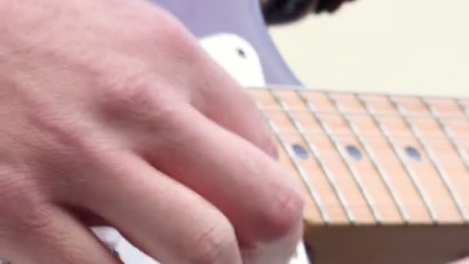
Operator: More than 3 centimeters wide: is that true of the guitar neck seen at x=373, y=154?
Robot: yes
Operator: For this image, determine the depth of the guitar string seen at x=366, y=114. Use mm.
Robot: 471 millimeters
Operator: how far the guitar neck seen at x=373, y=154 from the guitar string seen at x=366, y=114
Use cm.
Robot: 2.9 centimeters
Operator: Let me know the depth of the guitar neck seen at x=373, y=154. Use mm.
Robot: 447 millimeters
